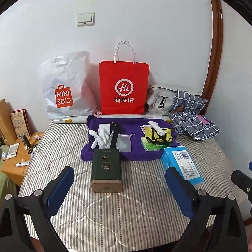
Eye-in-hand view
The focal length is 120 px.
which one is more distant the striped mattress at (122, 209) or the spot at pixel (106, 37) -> The spot at pixel (106, 37)
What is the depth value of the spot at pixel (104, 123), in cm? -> Roughly 51.1 cm
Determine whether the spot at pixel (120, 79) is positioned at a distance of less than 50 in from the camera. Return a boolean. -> True
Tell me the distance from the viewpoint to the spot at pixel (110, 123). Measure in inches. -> Roughly 19.0 in
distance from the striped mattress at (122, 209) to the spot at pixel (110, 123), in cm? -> Roughly 32.5 cm
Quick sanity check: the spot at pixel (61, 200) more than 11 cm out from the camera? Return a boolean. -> False
